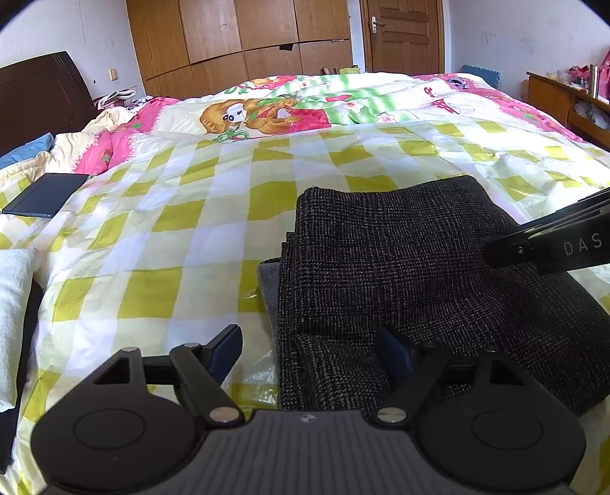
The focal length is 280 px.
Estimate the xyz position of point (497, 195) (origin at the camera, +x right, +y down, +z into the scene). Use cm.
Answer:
(23.0, -8.1, 27.8)

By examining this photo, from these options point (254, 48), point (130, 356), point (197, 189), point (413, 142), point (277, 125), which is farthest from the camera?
point (254, 48)

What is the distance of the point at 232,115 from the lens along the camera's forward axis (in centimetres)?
63.0

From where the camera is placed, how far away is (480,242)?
0.174m

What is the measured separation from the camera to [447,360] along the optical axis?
3.27 inches

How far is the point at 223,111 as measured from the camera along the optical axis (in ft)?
2.126

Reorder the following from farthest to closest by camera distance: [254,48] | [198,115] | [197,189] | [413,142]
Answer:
[254,48] → [198,115] → [413,142] → [197,189]

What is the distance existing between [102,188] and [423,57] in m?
3.105

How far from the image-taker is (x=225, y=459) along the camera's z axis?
0.044 metres

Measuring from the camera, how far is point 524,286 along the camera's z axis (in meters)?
0.139

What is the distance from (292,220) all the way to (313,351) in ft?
0.507

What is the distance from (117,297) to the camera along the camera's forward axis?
211 mm

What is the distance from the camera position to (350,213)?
0.182m

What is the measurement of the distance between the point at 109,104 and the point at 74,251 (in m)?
1.343

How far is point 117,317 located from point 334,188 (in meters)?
0.246

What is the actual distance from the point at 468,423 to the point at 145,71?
2.569 m

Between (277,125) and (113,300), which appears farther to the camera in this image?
(277,125)

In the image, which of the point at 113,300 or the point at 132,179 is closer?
the point at 113,300

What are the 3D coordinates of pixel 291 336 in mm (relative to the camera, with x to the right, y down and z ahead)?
(-8, 40, 149)

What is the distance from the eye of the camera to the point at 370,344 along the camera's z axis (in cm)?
14.4

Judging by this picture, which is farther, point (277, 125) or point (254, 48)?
point (254, 48)

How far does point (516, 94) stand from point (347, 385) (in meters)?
2.586

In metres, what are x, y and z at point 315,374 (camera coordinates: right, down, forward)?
(0.004, 0.051, 0.123)
